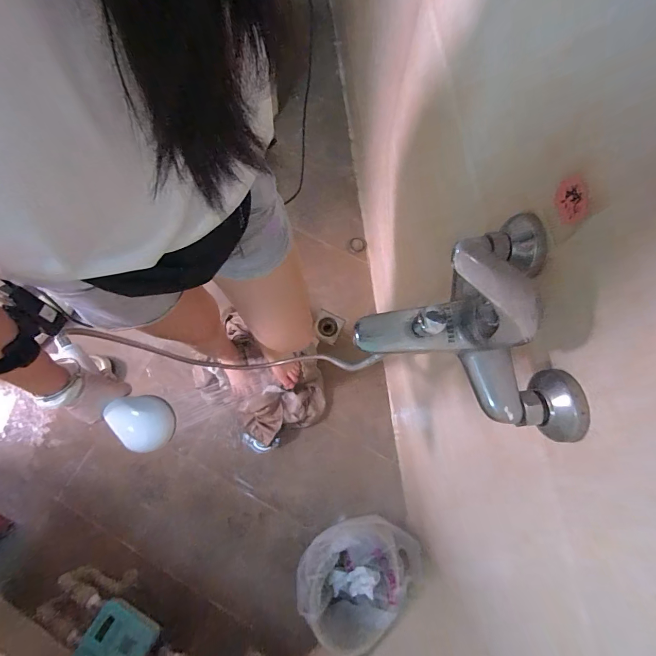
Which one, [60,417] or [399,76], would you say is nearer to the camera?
[399,76]

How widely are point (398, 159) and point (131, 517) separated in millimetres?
1197

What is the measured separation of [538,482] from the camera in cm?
35.7

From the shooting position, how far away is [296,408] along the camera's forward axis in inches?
45.59

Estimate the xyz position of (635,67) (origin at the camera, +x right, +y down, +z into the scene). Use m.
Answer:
(0.181, -0.153, 0.211)

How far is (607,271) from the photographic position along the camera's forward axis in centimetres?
24.9

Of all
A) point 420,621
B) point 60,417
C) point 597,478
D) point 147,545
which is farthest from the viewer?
point 60,417

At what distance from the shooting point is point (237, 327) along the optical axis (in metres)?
1.154

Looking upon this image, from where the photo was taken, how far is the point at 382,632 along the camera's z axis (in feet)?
2.344

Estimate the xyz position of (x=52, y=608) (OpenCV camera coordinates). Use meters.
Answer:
(-0.645, 0.658, 0.842)

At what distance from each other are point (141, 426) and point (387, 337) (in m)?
0.413

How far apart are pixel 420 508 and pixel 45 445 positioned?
1.172 m

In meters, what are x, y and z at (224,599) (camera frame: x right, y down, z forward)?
(-0.267, 0.702, 0.931)

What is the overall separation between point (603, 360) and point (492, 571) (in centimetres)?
36.8

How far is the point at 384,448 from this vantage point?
111.2cm

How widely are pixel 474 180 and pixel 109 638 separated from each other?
106.0cm

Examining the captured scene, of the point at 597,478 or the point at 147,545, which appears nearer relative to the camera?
the point at 597,478

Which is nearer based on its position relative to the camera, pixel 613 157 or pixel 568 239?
pixel 613 157

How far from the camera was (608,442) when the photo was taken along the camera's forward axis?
0.258 metres

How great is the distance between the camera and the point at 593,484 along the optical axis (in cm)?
27.8

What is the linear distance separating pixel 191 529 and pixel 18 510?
0.510m

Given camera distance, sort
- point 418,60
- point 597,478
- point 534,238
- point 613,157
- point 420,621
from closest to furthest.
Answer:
point 613,157, point 597,478, point 534,238, point 418,60, point 420,621

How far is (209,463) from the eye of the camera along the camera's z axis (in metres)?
1.139
